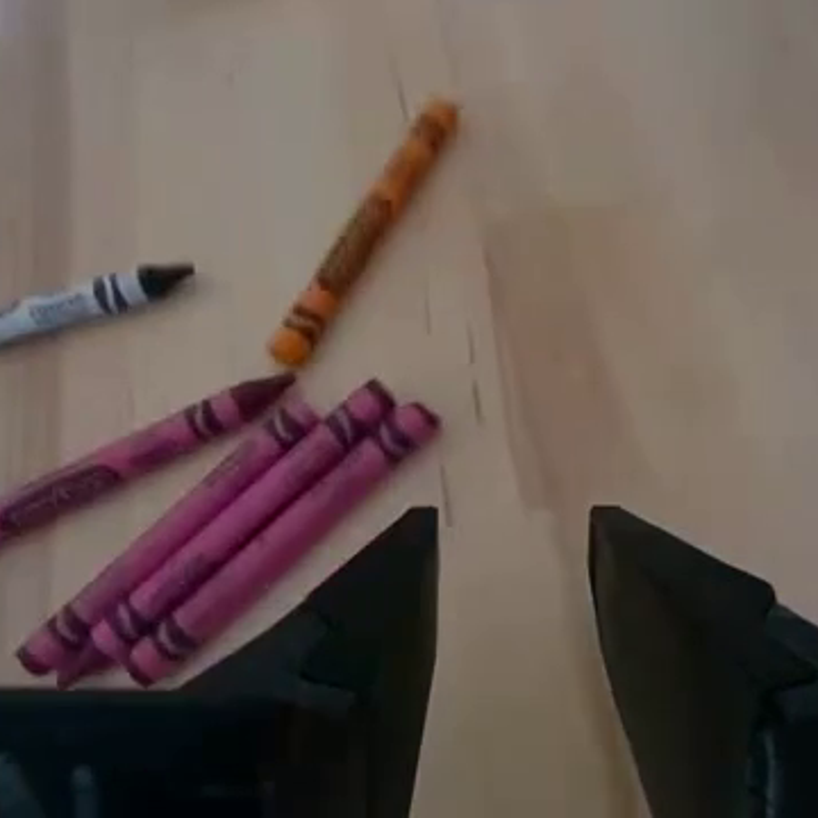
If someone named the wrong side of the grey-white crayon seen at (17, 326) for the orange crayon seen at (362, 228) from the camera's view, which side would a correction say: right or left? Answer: right
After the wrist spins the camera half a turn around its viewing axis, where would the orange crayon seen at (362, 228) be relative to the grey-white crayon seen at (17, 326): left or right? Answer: left
